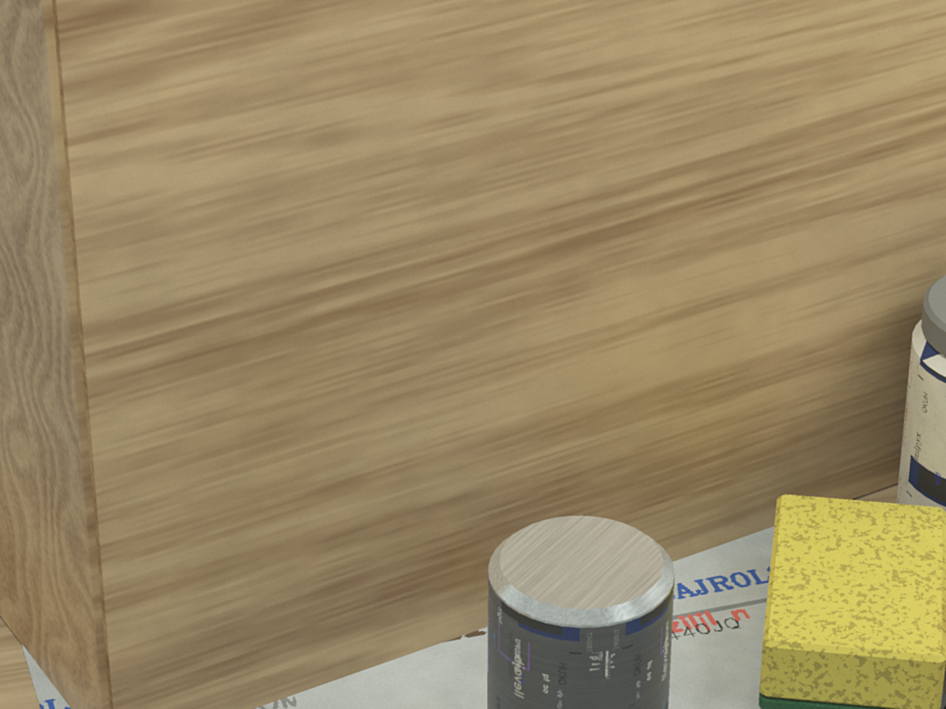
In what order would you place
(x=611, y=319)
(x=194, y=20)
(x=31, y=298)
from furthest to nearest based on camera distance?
(x=611, y=319) → (x=31, y=298) → (x=194, y=20)

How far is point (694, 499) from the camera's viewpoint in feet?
3.84

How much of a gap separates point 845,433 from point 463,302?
9.06 inches

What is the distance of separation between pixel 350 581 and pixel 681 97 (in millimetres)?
232

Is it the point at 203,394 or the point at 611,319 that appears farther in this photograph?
the point at 611,319

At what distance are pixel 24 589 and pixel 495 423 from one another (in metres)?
0.20

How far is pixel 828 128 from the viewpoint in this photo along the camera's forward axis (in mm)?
1115

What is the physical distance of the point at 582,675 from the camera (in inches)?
37.43

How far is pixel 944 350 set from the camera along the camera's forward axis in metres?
1.14

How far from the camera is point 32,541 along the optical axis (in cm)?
107.7

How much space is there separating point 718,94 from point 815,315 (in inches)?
5.09

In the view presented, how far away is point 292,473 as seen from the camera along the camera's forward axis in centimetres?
104.8

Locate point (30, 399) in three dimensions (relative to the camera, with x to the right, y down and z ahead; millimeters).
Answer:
(-167, 17, 1032)

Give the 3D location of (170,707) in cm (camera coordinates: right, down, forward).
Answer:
(-11.8, 13.8, 106.8)

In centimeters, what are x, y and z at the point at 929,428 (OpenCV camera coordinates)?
(19.3, 3.1, 115.6)

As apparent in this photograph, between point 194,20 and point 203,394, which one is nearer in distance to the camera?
point 194,20

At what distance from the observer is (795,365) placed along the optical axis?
45.93 inches

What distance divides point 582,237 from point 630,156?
0.04 m

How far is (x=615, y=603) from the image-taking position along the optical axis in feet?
3.10

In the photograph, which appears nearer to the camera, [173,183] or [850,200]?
[173,183]

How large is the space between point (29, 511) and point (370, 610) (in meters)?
0.14

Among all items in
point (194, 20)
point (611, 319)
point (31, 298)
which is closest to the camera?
point (194, 20)

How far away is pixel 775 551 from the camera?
1.13 m
